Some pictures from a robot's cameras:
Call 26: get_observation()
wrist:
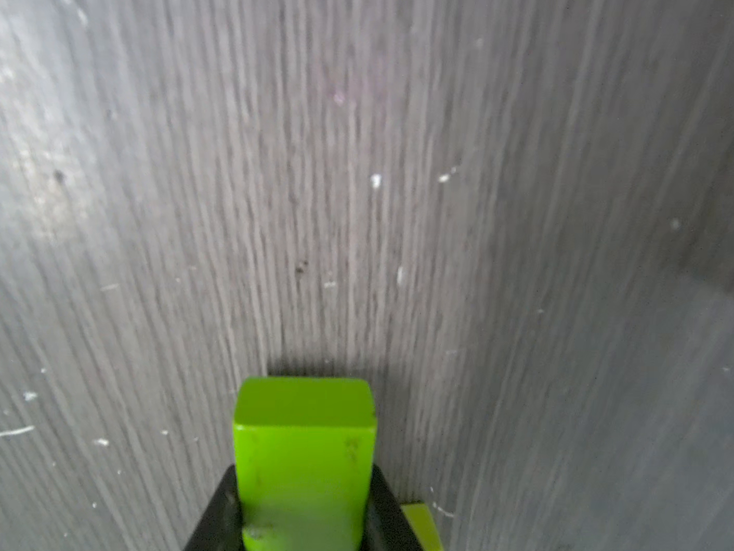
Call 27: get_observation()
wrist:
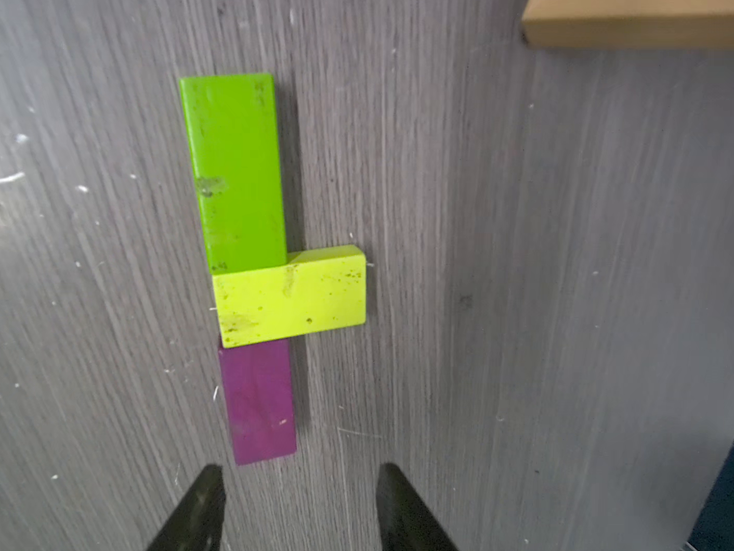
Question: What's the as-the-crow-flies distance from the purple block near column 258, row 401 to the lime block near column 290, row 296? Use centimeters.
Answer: 4.7

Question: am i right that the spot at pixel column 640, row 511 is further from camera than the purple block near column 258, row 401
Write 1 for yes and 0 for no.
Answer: 1

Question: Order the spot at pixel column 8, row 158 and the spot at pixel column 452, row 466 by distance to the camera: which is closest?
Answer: spot at pixel column 8, row 158

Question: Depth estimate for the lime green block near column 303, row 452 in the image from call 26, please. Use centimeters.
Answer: 7.0

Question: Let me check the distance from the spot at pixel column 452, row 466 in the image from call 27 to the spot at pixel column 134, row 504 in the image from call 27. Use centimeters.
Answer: 17.5

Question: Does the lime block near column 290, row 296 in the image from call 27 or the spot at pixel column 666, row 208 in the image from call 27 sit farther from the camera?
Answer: spot at pixel column 666, row 208 in the image from call 27

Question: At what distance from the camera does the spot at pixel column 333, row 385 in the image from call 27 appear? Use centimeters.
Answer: 17.0

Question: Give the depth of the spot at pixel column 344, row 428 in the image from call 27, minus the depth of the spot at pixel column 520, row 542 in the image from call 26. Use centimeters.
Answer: 4.9

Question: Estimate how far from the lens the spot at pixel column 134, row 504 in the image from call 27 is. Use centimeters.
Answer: 15.1

